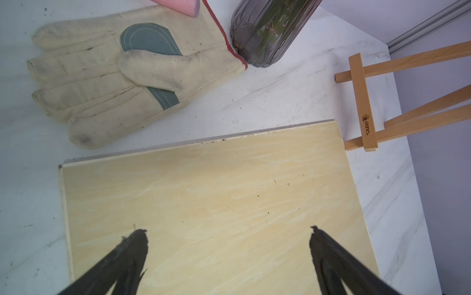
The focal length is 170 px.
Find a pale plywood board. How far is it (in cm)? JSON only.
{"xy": [200, 193], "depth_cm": 21.8}
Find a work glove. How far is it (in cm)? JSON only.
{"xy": [123, 68], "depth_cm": 19.1}
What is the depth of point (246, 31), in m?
0.247
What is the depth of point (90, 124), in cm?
17.4
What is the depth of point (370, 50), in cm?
49.7
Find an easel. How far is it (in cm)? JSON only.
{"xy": [409, 123], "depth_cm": 29.3}
